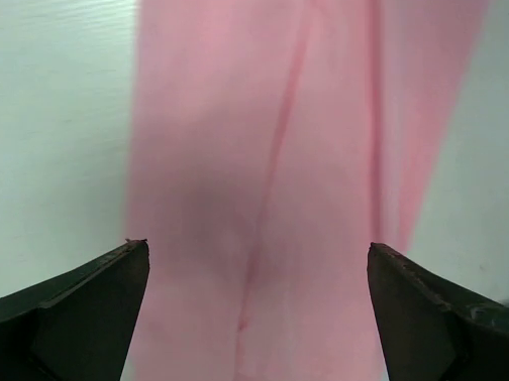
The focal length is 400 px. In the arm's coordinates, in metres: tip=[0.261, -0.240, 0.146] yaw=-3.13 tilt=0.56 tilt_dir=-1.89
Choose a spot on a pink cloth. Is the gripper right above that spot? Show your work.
Pink cloth: at (299, 81)
Spot straight below the gripper: (224, 164)
Error right in the image ≈ 0.051 m
Error up in the image ≈ 0.054 m
Image right, in the arm's axes = (cos(yaw), sin(yaw)) = (cos(-3.13), sin(-3.13)) = (-1.000, -0.012)
Image up, in the arm's axes = (-sin(yaw), cos(yaw)) = (0.012, -1.000)
Move = error right × image right + error up × image up = 0.051 × (-1.000, -0.012) + 0.054 × (0.012, -1.000) = (-0.050, -0.055) m
New position = tip + move = (0.261, -0.240) + (-0.050, -0.055) = (0.211, -0.295) m
Distance to move = √((-0.050)² + (-0.055)²) = 0.074 m
Lined up (within 0.02 m)? 0.074 ≥ 0.02, so no
